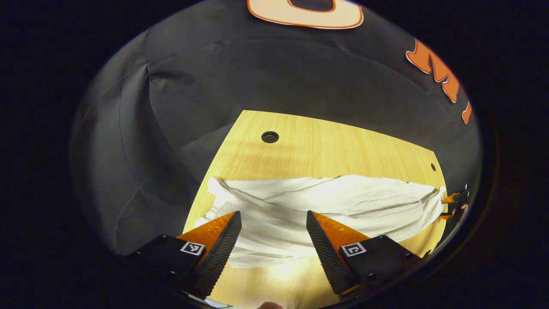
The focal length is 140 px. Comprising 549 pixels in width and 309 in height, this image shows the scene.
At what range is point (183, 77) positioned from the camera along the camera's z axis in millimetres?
280

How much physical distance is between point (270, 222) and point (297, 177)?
140mm

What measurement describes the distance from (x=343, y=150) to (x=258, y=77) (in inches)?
14.23

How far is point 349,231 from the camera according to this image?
87 mm

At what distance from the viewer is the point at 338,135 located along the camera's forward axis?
43.0 cm

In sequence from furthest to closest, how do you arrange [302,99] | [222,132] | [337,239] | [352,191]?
[222,132] → [302,99] → [352,191] → [337,239]

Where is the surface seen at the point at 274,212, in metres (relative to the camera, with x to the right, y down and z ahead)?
(0.001, 0.137, 0.265)

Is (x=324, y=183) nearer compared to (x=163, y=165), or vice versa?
(x=324, y=183)

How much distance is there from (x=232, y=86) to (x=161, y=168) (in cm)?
46.0

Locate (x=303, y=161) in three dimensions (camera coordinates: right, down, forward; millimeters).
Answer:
(81, 17, 360)

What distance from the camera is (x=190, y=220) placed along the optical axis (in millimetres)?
245

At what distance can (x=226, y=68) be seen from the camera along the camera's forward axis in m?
0.294

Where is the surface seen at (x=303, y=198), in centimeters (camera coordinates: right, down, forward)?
(6.7, 10.8, 28.8)

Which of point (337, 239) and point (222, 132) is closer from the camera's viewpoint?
point (337, 239)

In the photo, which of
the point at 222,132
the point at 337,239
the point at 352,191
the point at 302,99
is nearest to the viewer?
the point at 337,239

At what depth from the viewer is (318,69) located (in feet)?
0.910

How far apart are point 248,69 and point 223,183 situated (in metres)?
0.352

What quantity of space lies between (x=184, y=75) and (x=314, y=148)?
0.486 m

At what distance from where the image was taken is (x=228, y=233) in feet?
0.313

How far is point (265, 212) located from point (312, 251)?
14.2 cm

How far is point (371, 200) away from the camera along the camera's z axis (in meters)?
0.274

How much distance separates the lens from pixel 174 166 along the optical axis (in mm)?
485

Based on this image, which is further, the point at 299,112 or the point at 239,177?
the point at 299,112
